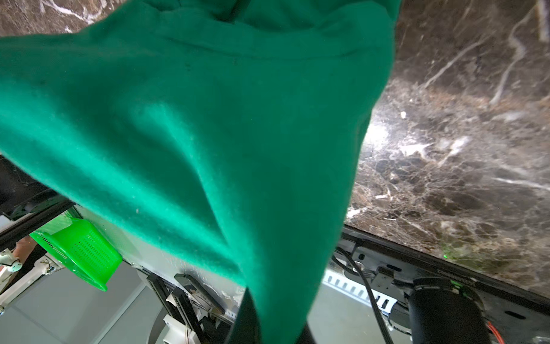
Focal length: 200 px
Compared to the spot at [415, 150], how much farther from the lens is the spot at [466, 298]?
1.3in
How far from the camera would you say the spot at [473, 332] is?
7.6in
Is the camera more than 12in away from the spot at [247, 24]? Answer yes or no.
no
checking depth order, the spot at [352, 321] or the spot at [131, 248] nearer the camera?
the spot at [352, 321]
Check whether the distance from the camera to the spot at [469, 174] exceeds 15in. Answer yes or no.
no
From the spot at [469, 174], how far is the spot at [131, 248]?
31.8in
